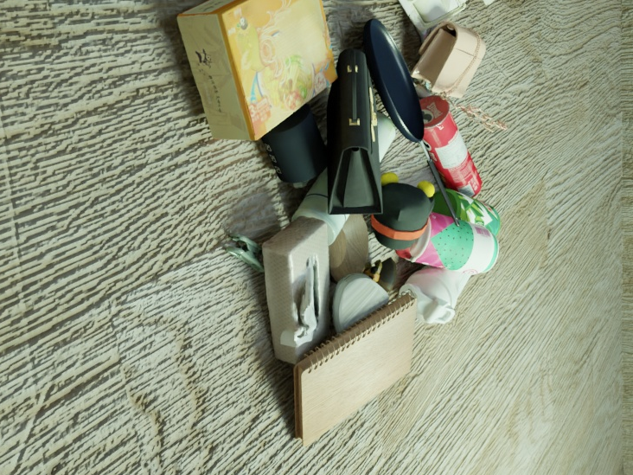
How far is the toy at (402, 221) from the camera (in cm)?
126.5
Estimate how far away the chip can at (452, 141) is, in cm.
144.9
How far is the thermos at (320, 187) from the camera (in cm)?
113.0
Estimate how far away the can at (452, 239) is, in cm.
135.9
